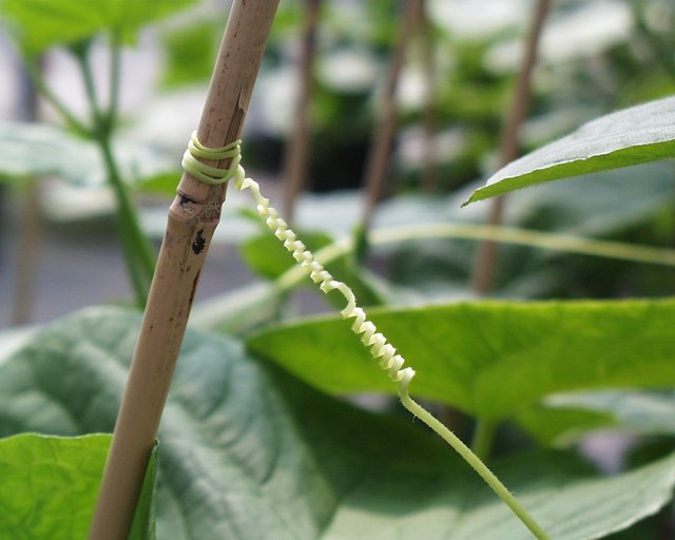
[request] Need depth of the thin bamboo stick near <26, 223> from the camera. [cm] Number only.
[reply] 66.7
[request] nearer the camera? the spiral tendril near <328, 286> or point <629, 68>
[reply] spiral tendril near <328, 286>
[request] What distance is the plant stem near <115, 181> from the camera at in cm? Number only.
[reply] 45.6
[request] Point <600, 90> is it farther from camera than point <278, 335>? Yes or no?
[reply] Yes.
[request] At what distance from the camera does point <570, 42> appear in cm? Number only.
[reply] 74.7
